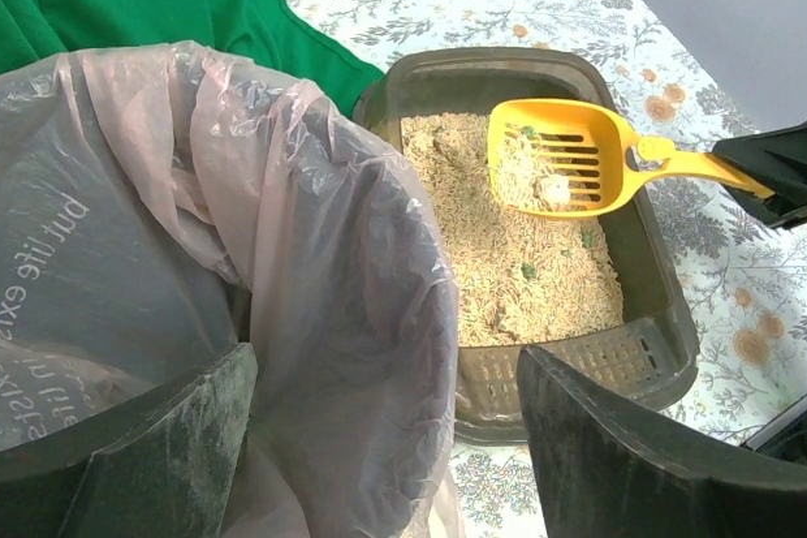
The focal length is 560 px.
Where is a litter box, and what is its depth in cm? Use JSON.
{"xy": [634, 356], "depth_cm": 44.6}
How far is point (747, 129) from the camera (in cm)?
69.7
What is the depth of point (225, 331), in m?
0.351
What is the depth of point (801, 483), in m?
0.058
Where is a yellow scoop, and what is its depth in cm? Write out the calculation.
Location: (562, 137)
Edge pixels: (488, 158), (715, 158)
Span in the image = 715 - 488 = 227 px
True span ≈ 17.8 cm
Distance = focal length × true span / span in the image = 560 × 17.8 / 227 = 43.9 cm
